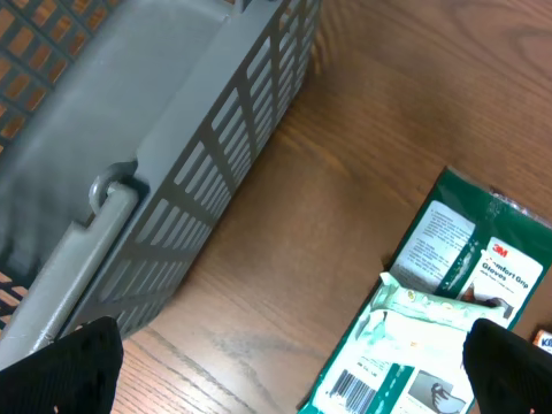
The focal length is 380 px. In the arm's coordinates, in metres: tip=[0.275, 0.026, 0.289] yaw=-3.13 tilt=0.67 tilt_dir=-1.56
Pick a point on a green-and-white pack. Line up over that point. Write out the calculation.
Green-and-white pack: pixel (478, 247)
Going straight down, the gripper lands at: (286, 302)
Gap right in the picture ≈ 0.196 m
Gap up in the picture ≈ 0.057 m
Picture right, in the arm's axes = (cos(yaw), sin(yaw)) = (cos(-3.13), sin(-3.13)) = (-1.000, -0.012)
Picture up, in the arm's axes = (-sin(yaw), cos(yaw)) = (0.012, -1.000)
Move = gap right × picture right + gap up × picture up = 0.196 × (-1.000, -0.012) + 0.057 × (0.012, -1.000) = (-0.195, -0.059) m
Goal = tip + move = (0.275, 0.026) + (-0.195, -0.059) = (0.080, -0.033) m
Distance to move = √((-0.195)² + (-0.059)²) = 0.204 m
Already lined up (within 0.02 m)? 0.204 ≥ 0.02, so no
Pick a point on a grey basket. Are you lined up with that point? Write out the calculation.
Grey basket: pixel (81, 177)
Going straight down, the gripper lands at: (286, 302)
Gap right in the picture ≈ -0.222 m
Gap up in the picture ≈ 0.126 m
Picture right, in the arm's axes = (cos(yaw), sin(yaw)) = (cos(-3.13), sin(-3.13)) = (-1.000, -0.012)
Picture up, in the arm's axes = (-sin(yaw), cos(yaw)) = (0.012, -1.000)
Move = gap right × picture right + gap up × picture up = -0.222 × (-1.000, -0.012) + 0.126 × (0.012, -1.000) = (0.224, -0.123) m
Goal = tip + move = (0.275, 0.026) + (0.224, -0.123) = (0.499, -0.097) m
Distance to move = √(0.224² + (-0.123)²) = 0.256 m
Lined up (within 0.02 m)? 0.256 ≥ 0.02, so no
